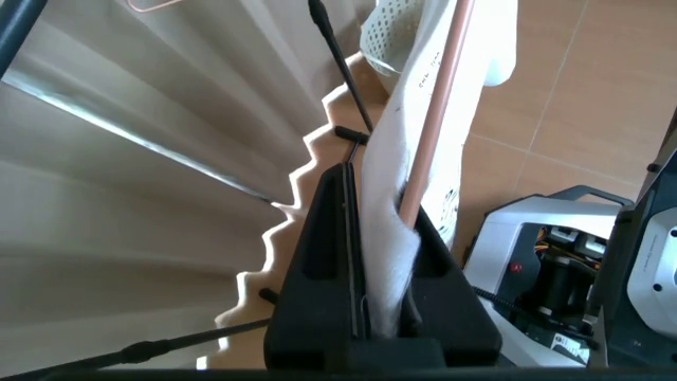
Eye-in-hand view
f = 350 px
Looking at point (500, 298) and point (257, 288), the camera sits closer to point (500, 298).
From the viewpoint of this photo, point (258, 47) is 38.0 inches away.
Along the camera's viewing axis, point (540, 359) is 35.8 inches out.
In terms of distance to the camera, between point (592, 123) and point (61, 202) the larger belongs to point (592, 123).
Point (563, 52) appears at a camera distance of 53.6 inches.
